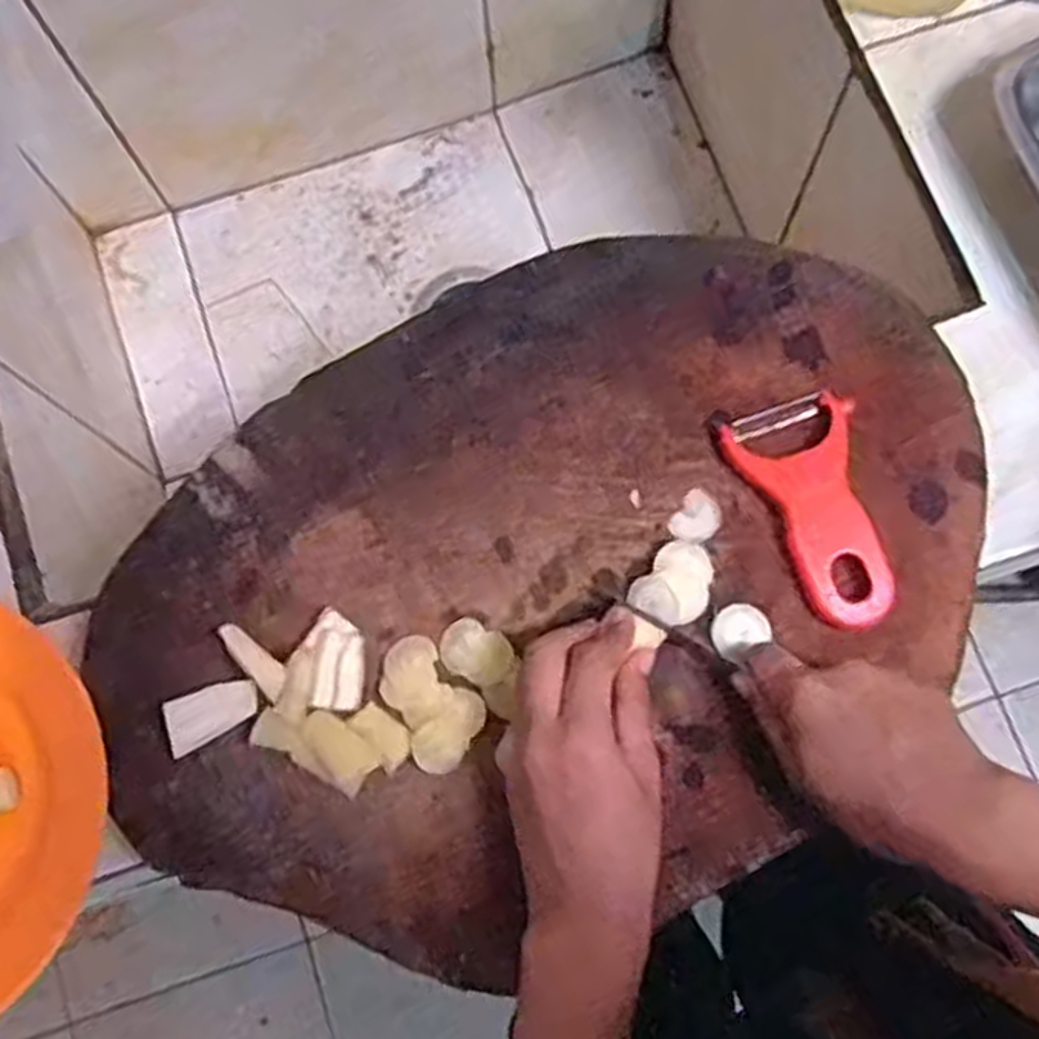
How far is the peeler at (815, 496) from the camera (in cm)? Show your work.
Edges: (779, 405), (843, 629)
Actual span ≈ 11.1 cm
Span in pixels = √((843 - 779)² + (629 - 405)²) = 233 px
Focal length ≈ 1010 px
Depth = focal length × actual span / span in pixels = 1010 × 11.1 / 233 = 48.1 cm
